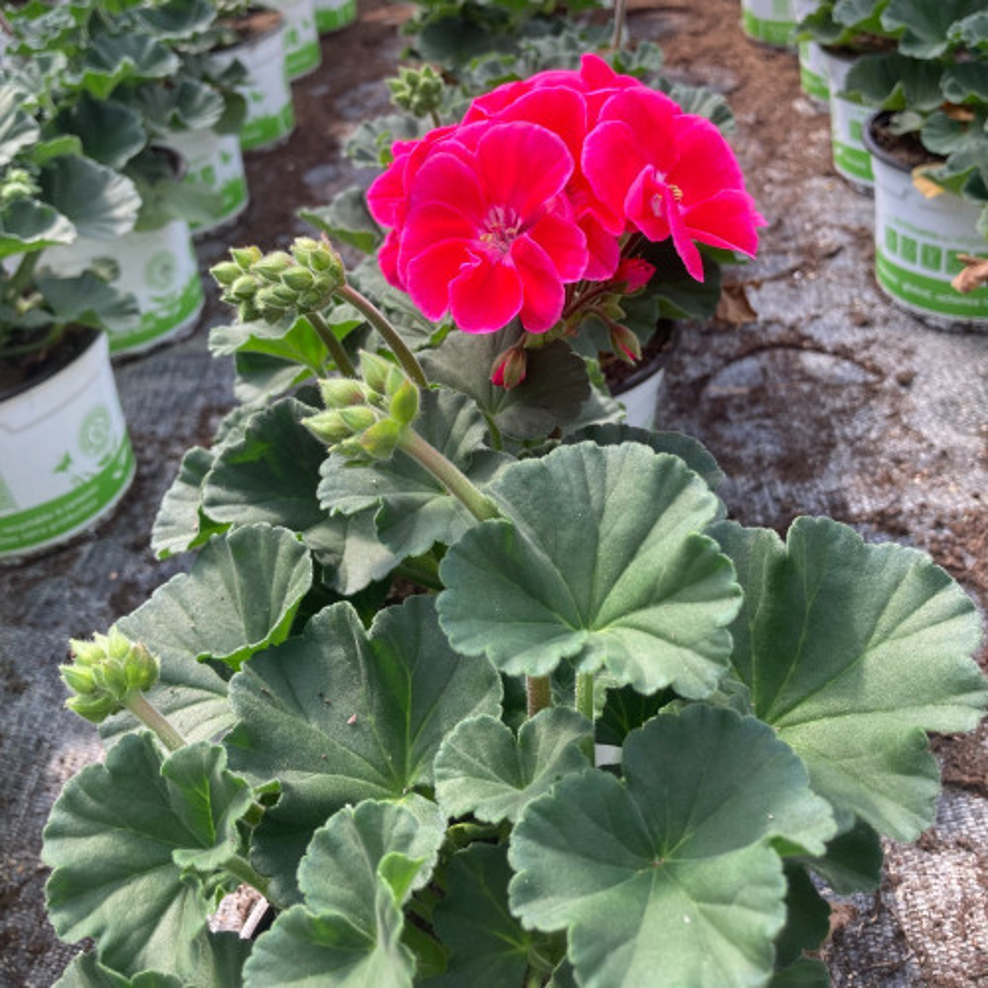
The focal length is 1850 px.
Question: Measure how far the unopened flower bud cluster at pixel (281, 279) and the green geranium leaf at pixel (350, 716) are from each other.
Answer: 135 millimetres

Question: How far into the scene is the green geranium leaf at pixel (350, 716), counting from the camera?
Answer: 529 millimetres

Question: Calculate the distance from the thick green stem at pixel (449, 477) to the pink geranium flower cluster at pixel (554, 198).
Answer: 95 millimetres

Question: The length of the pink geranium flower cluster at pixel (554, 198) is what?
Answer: 105 millimetres

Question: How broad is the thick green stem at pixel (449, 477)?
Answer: 6 millimetres

